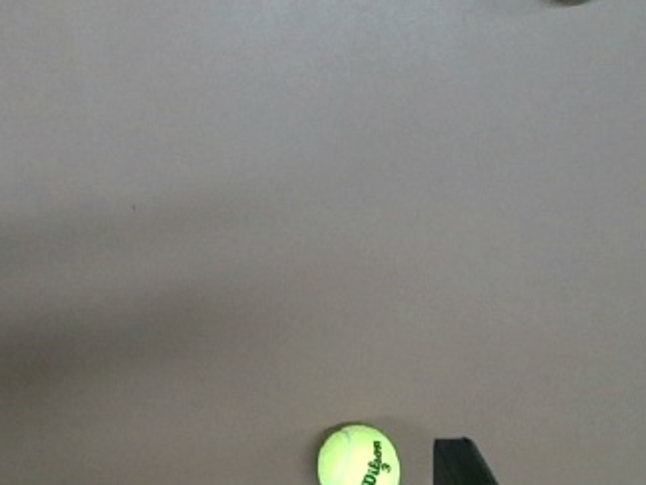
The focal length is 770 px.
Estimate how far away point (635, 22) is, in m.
0.626
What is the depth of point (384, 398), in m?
0.671
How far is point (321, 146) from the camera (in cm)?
64.0
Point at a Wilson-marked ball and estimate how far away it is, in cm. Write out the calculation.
Location: (358, 470)
Endpoints: (317, 469), (400, 469)
Apparent span = 400 − 317 = 83 px
True span ≈ 6.9 cm
Depth = focal length × true span ÷ apparent span = 770 × 6.9 ÷ 83 = 64.0 cm
